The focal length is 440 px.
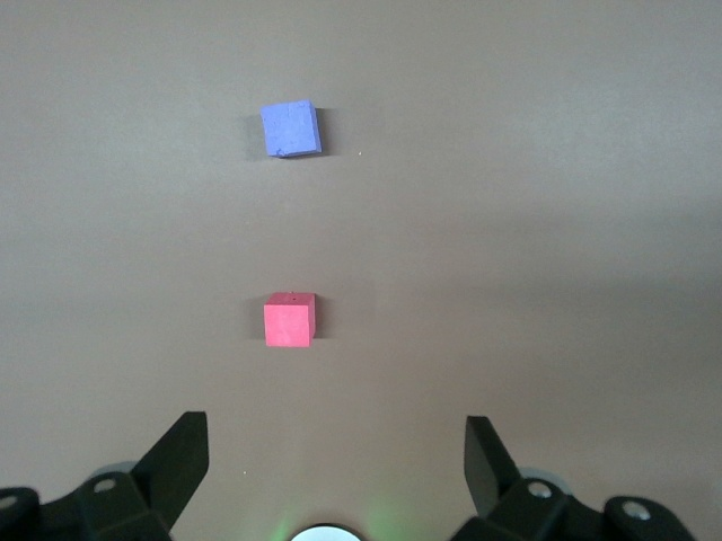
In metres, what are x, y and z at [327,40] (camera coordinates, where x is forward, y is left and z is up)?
(0.556, 0.047, 0.302)

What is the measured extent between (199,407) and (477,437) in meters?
0.635

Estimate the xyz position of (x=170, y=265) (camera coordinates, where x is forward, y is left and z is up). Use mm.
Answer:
(627, 279, 14)

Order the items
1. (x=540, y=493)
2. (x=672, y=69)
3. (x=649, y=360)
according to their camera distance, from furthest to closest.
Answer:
(x=649, y=360) → (x=672, y=69) → (x=540, y=493)

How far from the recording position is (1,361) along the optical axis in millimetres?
664

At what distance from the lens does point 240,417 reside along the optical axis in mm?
679

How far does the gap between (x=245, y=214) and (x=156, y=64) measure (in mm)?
223

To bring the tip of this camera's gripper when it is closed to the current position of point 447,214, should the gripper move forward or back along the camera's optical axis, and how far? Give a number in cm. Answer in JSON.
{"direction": "forward", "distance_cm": 43.9}

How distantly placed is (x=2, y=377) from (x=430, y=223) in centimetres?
69.2

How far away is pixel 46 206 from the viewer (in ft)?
2.004

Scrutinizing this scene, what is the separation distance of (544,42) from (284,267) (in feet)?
1.484

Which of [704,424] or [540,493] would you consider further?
[704,424]

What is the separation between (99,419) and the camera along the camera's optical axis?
68.5 centimetres

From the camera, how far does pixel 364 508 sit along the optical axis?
71.2 cm

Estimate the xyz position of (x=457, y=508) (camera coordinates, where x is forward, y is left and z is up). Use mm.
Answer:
(708, -151, -381)

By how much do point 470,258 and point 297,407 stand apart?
345 millimetres

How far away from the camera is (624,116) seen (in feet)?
1.871

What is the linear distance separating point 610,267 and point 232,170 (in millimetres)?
545

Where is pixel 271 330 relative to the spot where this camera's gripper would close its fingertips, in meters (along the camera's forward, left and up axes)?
(0.421, 0.114, -0.012)

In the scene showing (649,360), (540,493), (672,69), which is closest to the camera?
(540,493)

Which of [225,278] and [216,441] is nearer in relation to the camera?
[225,278]

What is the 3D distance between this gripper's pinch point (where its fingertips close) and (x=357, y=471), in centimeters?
58.9

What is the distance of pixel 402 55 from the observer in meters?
0.559

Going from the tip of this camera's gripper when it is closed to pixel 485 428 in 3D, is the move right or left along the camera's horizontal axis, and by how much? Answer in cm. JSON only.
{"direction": "right", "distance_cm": 4.9}

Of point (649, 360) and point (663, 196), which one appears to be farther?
point (649, 360)

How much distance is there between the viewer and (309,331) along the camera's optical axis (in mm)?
591

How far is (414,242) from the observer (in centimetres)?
61.3
